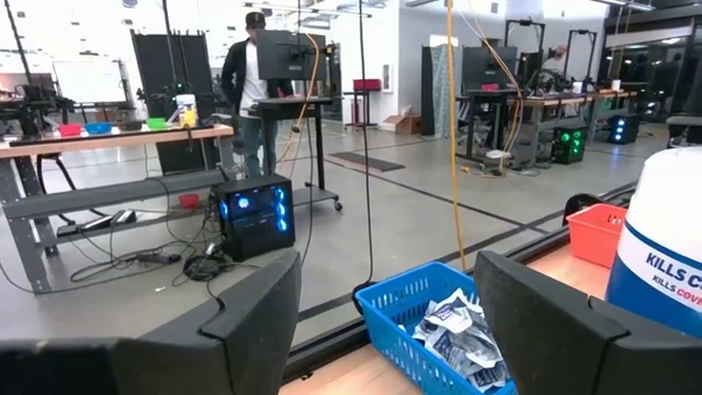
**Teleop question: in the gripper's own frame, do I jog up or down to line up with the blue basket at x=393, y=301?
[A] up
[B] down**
B

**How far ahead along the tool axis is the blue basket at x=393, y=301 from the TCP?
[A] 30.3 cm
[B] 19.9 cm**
B

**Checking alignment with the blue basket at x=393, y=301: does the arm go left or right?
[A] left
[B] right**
B

